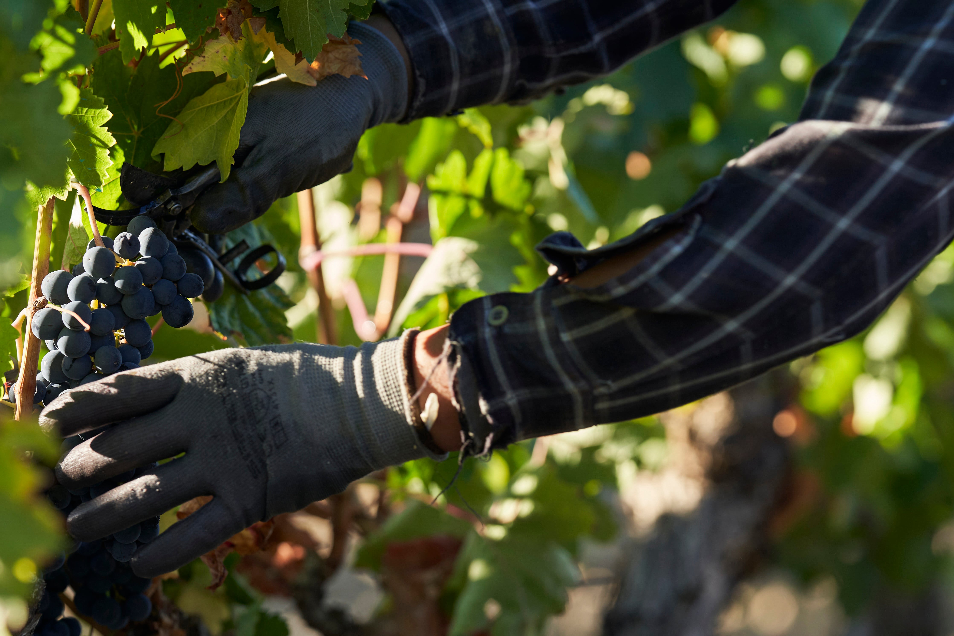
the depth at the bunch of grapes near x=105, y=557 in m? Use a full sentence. The camera sees the bunch of grapes near x=105, y=557 at a depth of 0.776 m.
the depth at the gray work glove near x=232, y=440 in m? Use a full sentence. The camera sees the gray work glove near x=232, y=440 at a depth of 0.738 m.
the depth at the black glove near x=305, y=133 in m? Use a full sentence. The camera sees the black glove near x=305, y=133 at a depth of 0.767 m.
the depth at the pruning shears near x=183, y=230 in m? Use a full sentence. The camera sees the pruning shears near x=183, y=230 at a depth of 0.745 m.
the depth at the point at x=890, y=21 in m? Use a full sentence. The camera sees the point at x=890, y=21 at a depth of 0.865 m.
